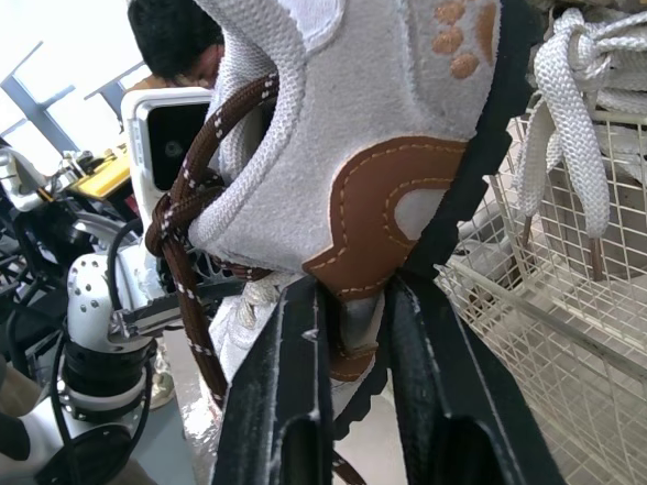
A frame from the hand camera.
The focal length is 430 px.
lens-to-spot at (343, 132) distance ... 8 cm.
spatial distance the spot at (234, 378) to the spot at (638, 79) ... 16 cm.
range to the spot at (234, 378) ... 7 cm.
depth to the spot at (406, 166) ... 8 cm.
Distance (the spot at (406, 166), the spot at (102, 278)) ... 27 cm.
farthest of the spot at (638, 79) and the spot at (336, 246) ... The spot at (638, 79).
